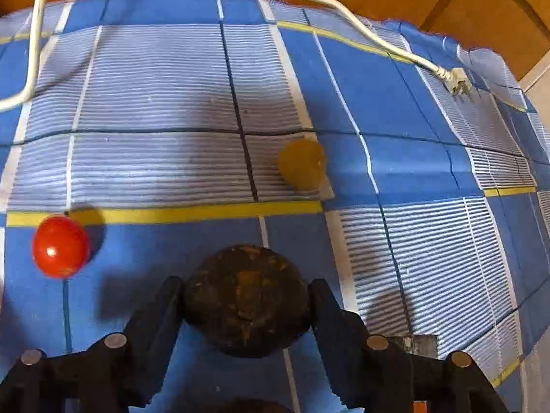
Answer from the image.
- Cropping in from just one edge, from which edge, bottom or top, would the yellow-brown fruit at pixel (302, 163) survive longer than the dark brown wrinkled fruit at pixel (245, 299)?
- bottom
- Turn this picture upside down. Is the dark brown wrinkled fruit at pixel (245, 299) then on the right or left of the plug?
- right
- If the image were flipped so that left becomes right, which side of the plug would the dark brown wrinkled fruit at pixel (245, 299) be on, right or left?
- right
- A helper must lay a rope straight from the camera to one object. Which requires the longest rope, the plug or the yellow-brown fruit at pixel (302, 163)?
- the plug
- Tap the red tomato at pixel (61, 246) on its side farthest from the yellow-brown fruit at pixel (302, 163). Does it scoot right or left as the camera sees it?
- right
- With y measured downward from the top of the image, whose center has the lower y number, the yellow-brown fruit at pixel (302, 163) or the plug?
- the plug
